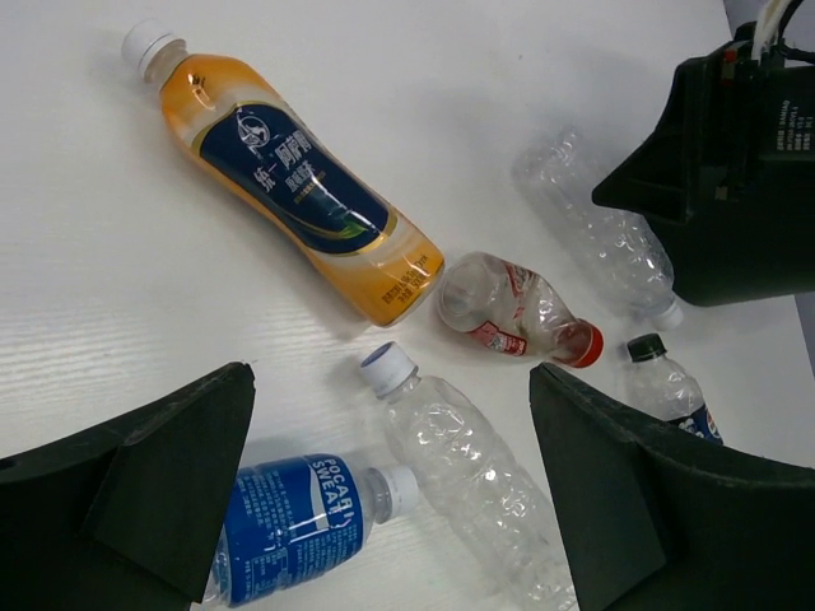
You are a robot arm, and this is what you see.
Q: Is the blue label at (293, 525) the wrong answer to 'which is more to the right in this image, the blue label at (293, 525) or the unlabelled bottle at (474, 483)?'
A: yes
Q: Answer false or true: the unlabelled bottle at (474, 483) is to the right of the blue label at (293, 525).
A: true
